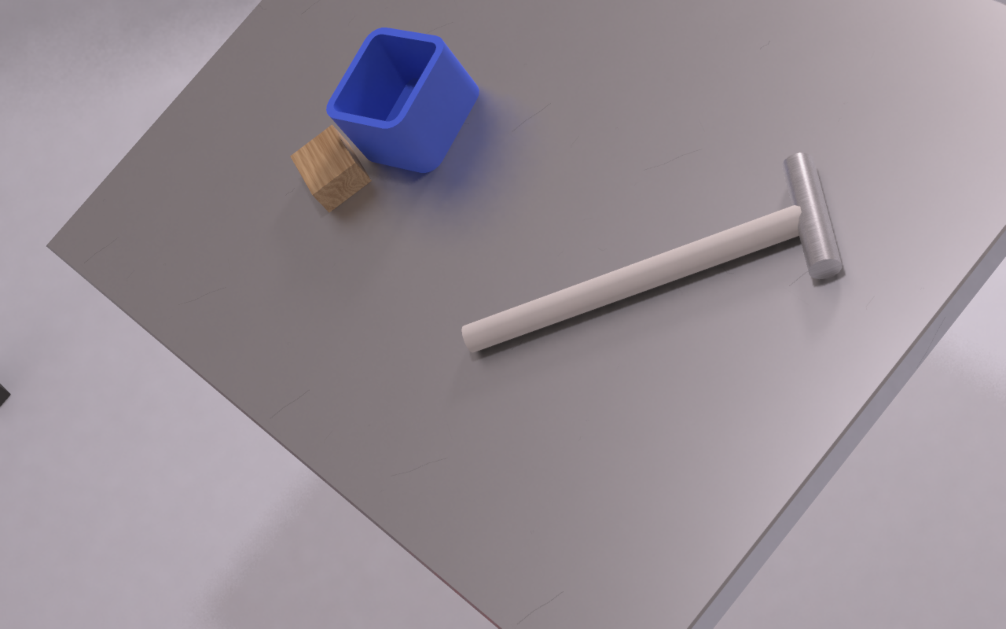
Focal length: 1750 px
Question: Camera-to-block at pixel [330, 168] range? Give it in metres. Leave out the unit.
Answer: 1.7

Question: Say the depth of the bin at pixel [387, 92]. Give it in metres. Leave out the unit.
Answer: 1.7

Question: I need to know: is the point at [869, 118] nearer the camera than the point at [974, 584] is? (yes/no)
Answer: Yes.

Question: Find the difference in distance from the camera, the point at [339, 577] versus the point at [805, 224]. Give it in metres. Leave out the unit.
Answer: 1.1

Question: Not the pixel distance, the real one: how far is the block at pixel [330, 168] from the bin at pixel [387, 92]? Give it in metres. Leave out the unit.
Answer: 0.1

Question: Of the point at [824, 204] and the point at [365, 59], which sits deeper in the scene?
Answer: point at [365, 59]

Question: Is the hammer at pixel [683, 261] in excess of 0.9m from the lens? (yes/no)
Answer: Yes.

